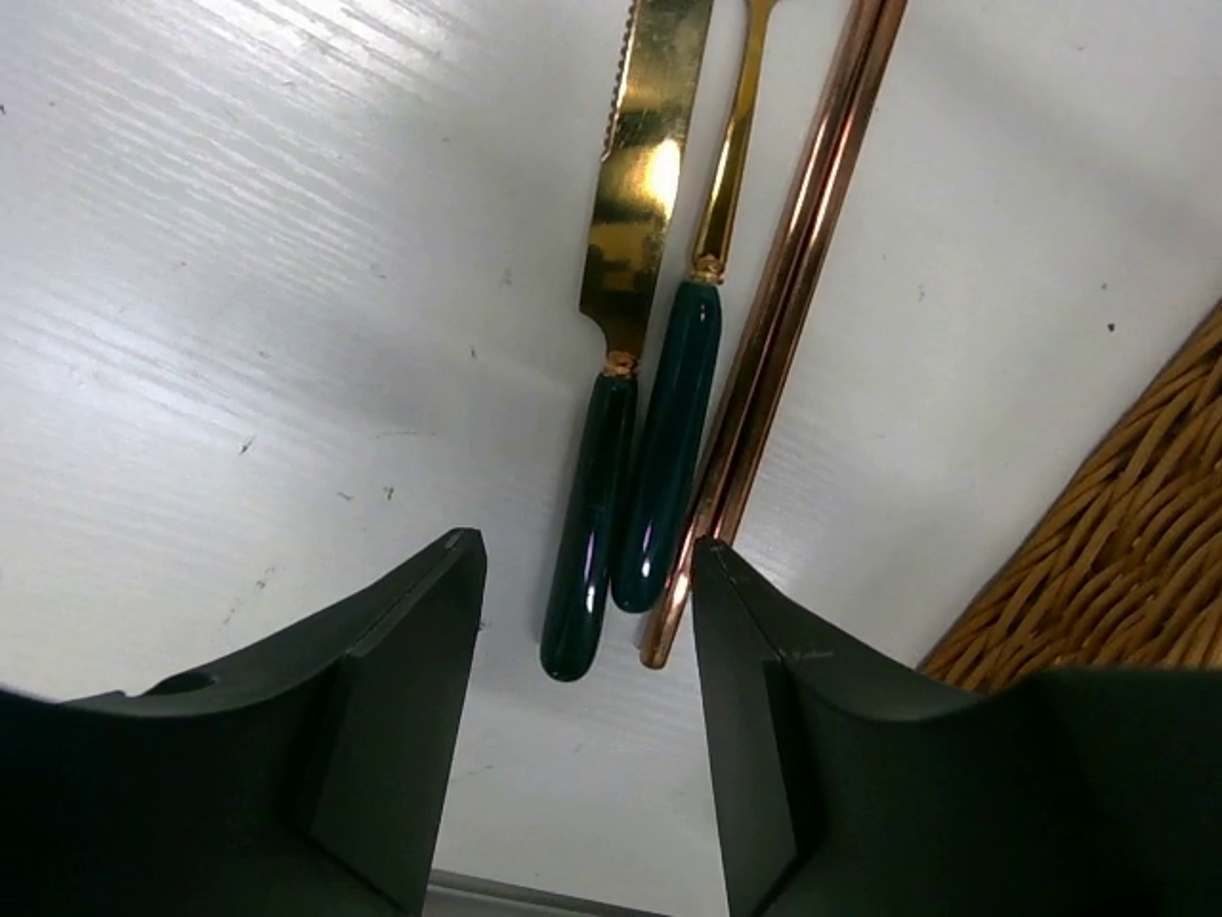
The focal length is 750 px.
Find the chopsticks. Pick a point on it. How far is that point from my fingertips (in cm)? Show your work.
Where the fingertips would meet: pixel (580, 549), depth ≈ 14.9 cm
Chopsticks: pixel (787, 316), depth ≈ 16.7 cm
Ahead = object depth − fingertip depth = 16.7 − 14.9 = 1.8 cm
Right of the fingertips ≈ 4.5 cm
Down from the fingertips ≈ -5.0 cm
Distance = √(ahead² + right² + down²) = √(1.8² + 4.5² + (-5.0)²) = 7.0 cm
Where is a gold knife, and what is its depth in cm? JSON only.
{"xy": [602, 488], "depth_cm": 17.2}
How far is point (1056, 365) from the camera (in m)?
0.188
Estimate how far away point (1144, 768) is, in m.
0.031
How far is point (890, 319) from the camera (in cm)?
17.5
